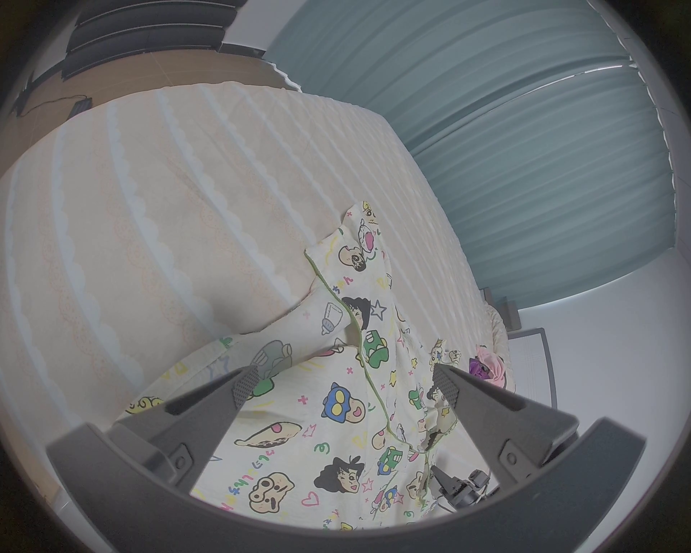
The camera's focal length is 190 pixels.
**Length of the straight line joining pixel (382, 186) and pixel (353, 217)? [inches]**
9 inches or so.

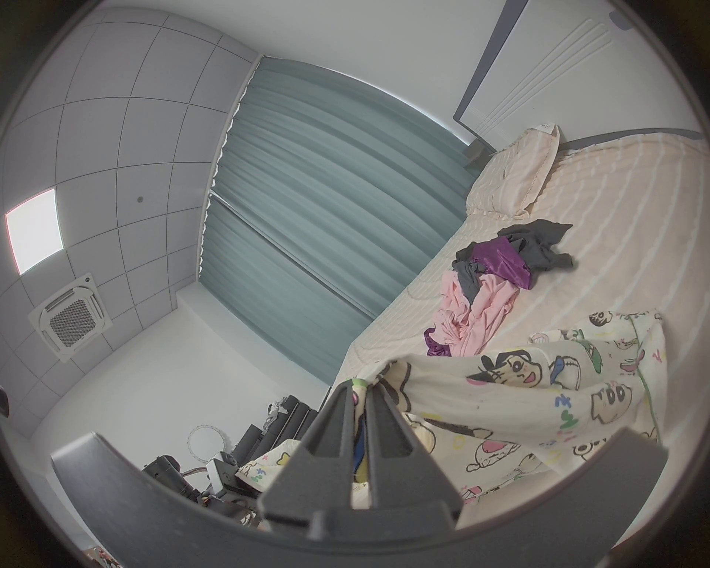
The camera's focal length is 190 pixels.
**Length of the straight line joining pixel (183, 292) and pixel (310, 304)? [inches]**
90 inches or so.

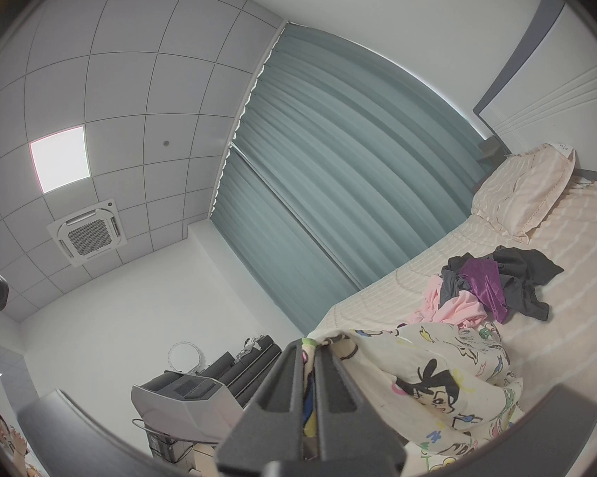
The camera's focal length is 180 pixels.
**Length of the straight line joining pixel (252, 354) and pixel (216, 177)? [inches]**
110 inches or so.

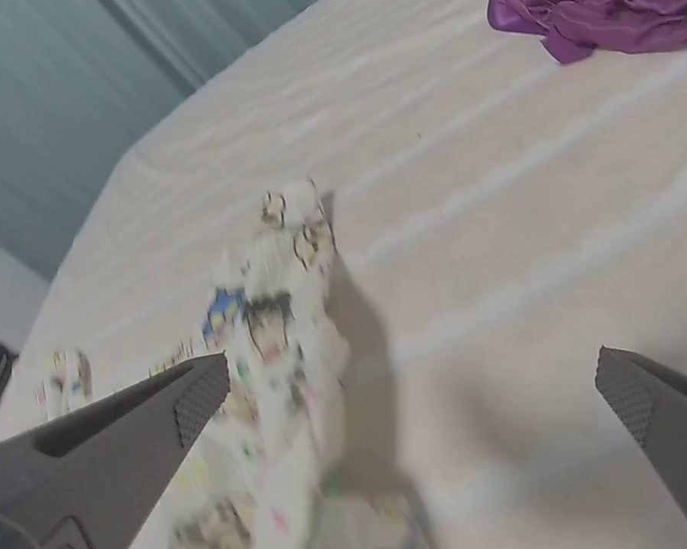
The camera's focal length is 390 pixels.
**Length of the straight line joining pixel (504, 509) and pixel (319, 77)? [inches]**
20 inches or so.

